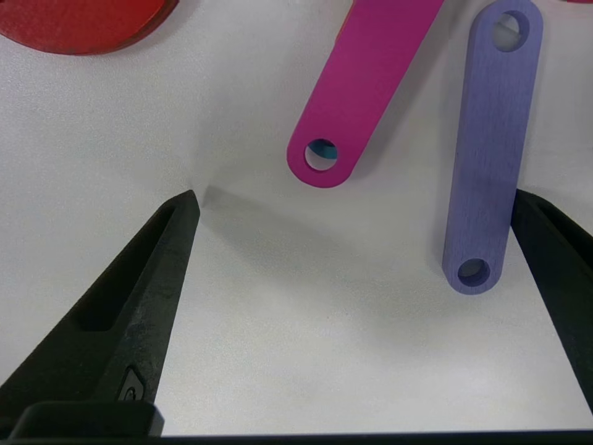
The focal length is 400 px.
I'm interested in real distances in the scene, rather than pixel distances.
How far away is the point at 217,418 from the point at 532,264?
0.130m

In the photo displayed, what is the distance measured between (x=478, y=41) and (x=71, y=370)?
119 millimetres

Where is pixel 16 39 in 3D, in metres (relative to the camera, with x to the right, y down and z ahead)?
(-0.074, -0.049, 0.111)

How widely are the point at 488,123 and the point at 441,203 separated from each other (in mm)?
28

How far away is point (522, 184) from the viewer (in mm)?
121

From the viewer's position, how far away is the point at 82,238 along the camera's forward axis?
0.454 ft

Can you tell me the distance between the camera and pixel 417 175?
0.123m

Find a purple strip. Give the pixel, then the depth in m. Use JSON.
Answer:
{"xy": [491, 154], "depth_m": 0.113}

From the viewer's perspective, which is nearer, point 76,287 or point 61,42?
point 61,42

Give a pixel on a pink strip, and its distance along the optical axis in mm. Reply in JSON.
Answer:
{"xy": [361, 87], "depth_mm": 108}

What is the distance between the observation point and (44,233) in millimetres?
139

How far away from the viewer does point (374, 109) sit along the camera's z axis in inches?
4.29

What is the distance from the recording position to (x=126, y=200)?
0.435ft

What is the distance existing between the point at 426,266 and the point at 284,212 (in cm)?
5.2

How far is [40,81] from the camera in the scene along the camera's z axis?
122 millimetres

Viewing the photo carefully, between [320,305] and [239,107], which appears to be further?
[320,305]

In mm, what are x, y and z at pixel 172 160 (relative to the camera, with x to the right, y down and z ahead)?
(-38, -19, 127)

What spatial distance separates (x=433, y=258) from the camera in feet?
0.433
